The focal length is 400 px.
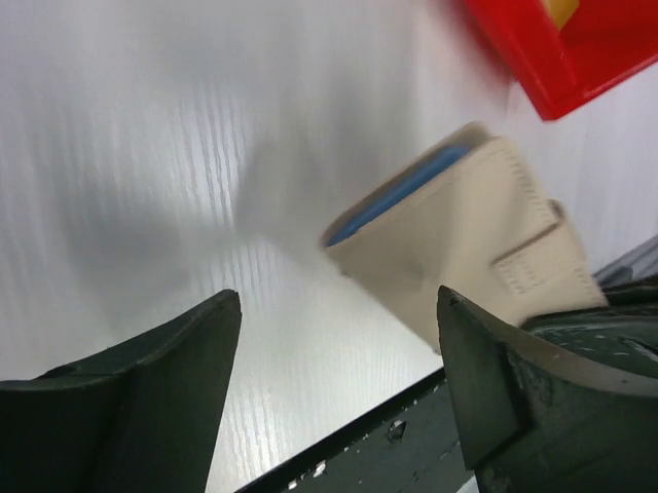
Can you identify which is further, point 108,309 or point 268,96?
point 268,96

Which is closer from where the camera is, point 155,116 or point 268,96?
point 155,116

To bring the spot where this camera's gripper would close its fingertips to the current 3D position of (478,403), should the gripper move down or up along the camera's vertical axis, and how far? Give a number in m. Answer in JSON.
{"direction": "down", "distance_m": 0.021}

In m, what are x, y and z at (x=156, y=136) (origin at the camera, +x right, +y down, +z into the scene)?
(-0.063, -0.039, 0.141)

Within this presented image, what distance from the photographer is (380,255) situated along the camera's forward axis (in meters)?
0.152

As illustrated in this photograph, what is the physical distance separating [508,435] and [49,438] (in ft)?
0.273

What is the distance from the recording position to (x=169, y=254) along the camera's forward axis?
15.2cm

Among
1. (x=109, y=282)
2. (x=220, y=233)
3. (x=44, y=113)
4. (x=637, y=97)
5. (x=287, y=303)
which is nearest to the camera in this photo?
(x=44, y=113)

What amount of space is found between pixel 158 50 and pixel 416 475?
0.311 m

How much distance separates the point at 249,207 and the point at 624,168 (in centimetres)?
47.8

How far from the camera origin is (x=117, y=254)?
0.141m

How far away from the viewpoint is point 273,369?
0.643ft

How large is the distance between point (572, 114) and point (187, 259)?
0.346 metres

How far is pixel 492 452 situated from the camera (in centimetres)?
9.4

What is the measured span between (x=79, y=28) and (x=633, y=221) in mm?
625

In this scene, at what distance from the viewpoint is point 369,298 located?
23.0cm

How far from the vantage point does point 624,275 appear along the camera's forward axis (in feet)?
1.752

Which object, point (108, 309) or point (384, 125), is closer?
point (108, 309)

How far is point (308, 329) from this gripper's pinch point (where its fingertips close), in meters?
0.062

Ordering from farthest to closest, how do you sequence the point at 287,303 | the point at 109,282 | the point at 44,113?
the point at 287,303, the point at 109,282, the point at 44,113

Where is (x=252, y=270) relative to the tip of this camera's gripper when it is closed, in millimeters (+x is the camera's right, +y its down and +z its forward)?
(-37, -9, 28)

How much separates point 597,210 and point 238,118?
0.423m

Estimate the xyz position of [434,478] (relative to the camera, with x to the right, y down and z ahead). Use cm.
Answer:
(7.9, 18.2, 31.3)

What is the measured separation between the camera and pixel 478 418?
0.337 ft

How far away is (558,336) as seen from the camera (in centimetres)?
16.0

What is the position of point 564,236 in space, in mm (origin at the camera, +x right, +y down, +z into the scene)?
(83, -4, 144)

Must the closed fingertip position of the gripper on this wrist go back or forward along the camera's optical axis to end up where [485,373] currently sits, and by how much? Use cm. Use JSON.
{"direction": "back", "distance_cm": 5.2}
